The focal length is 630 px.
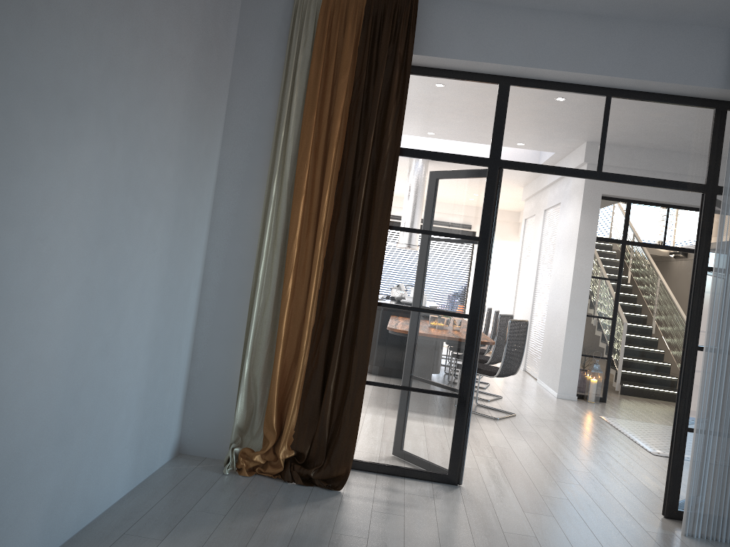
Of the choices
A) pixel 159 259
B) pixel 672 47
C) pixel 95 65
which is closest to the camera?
pixel 95 65

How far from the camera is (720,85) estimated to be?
3.87 meters

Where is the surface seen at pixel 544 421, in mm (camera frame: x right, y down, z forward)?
(1864, 1710, 6569)

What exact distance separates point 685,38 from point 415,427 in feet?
9.76

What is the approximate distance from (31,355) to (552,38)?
11.1ft

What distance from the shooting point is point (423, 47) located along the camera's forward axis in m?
3.99

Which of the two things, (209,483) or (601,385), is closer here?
(209,483)

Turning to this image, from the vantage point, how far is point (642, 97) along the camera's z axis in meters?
4.10

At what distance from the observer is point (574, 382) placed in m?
8.16

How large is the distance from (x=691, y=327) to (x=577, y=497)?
4.42ft

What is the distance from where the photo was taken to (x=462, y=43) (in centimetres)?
398

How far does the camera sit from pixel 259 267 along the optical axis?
3.89 metres

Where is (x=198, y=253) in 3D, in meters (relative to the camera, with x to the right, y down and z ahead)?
(-1.03, -0.02, 3.90)

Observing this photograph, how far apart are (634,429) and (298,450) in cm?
435

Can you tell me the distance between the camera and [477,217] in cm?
416

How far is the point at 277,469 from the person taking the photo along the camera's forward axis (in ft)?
12.4

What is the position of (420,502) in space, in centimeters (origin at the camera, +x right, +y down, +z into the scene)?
(32, 144, 371)

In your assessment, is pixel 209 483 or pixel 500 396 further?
pixel 500 396

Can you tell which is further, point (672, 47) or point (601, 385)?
point (601, 385)

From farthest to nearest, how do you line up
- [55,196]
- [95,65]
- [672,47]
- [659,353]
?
1. [659,353]
2. [672,47]
3. [95,65]
4. [55,196]

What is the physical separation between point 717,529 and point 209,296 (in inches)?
133

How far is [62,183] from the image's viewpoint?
230cm

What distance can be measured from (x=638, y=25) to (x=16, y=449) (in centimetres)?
398
